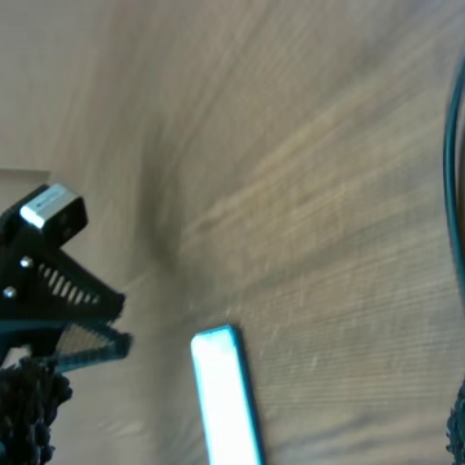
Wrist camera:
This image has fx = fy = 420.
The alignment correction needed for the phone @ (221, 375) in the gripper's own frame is 0.032m to the left and 0.172m down.
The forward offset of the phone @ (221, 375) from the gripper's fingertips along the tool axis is 0.183m.
